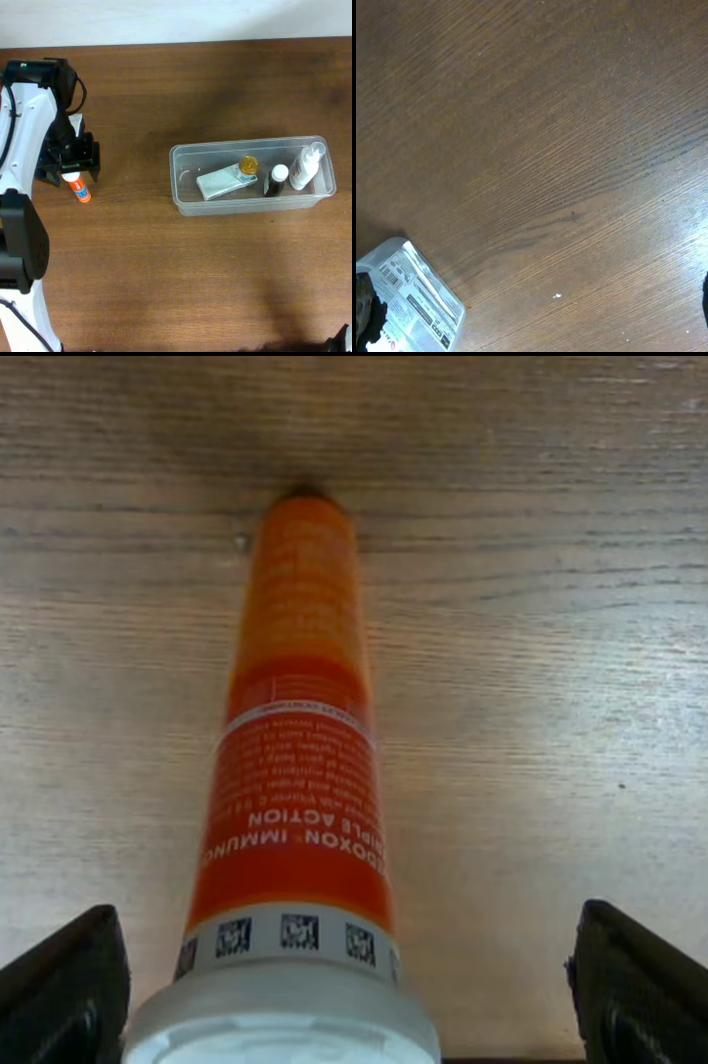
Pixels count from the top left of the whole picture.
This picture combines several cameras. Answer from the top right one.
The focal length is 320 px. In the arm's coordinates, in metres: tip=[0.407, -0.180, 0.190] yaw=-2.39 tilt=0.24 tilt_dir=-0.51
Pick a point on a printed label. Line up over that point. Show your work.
Printed label: at (418, 295)
Where the gripper would land: (544, 169)
Error right in the picture ≈ -0.106 m
Error up in the picture ≈ -0.101 m
Picture right, in the arm's axes = (cos(yaw), sin(yaw)) = (cos(-2.39), sin(-2.39)) = (-0.731, -0.683)
Picture up, in the arm's axes = (-sin(yaw), cos(yaw)) = (0.683, -0.731)
Move = error right · picture right + error up · picture up = -0.106 · (-0.731, -0.683) + (-0.101) · (0.683, -0.731) = (0.009, 0.146) m
Target = tip + move = (0.407, -0.180) + (0.009, 0.146) = (0.416, -0.034) m
Length of the move = √(0.009² + 0.146²) = 0.146 m
Lined up before the move (within 0.02 m)? 0.146 ≥ 0.02, so no
